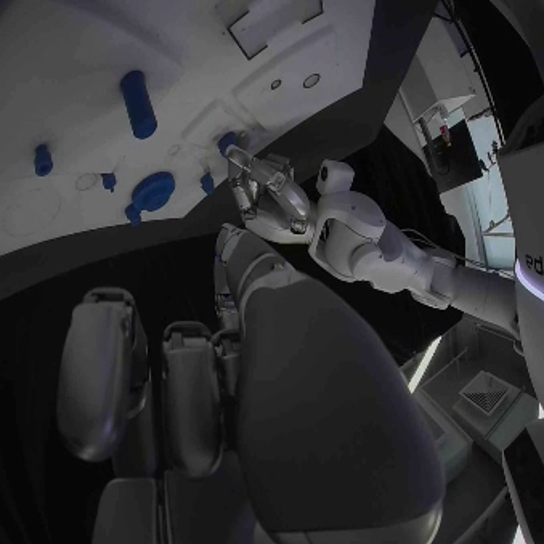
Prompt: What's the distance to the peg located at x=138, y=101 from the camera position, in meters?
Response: 0.107

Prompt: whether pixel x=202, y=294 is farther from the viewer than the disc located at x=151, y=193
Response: yep

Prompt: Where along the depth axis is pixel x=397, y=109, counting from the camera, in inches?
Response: 50.3

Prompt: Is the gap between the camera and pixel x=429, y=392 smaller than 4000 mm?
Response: yep

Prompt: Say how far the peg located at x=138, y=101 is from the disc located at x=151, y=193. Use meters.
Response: 0.159

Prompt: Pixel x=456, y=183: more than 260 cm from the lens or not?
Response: nope

